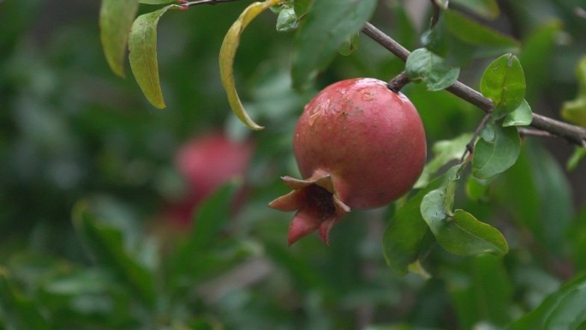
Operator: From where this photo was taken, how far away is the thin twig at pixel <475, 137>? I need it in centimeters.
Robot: 56.8
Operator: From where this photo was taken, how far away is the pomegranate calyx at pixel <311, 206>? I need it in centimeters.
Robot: 56.0
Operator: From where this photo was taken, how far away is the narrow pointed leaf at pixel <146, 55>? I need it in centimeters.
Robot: 56.2
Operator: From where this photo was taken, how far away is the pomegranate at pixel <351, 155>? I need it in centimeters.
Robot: 54.1
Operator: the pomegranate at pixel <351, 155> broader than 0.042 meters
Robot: Yes
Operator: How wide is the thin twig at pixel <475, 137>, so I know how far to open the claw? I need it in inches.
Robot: 0.1
